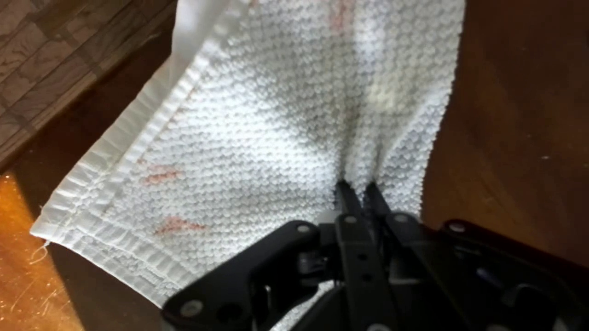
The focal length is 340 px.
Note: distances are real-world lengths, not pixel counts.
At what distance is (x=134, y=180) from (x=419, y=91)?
5.50 inches

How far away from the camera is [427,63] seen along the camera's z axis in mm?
145

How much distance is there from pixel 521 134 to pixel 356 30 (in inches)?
3.82

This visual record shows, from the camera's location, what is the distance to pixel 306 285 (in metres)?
0.122

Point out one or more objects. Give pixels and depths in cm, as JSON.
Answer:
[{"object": "white towel", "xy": [257, 138], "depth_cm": 15.9}]

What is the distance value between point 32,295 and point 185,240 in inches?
4.28

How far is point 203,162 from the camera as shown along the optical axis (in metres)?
0.163

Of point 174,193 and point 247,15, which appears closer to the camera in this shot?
point 247,15

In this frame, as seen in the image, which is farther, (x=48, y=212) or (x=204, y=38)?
(x=48, y=212)

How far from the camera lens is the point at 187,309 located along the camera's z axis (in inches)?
3.29

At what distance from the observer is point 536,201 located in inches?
6.95

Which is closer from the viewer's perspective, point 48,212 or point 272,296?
point 272,296

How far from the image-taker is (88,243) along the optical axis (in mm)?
173

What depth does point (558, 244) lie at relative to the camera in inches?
7.28

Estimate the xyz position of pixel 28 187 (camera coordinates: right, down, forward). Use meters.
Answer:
(-0.141, 0.011, 0.177)

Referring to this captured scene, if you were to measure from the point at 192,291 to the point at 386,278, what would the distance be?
0.052m

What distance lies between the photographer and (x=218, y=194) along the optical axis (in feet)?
0.555

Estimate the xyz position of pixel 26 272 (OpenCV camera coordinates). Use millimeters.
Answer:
(-156, 61, 196)
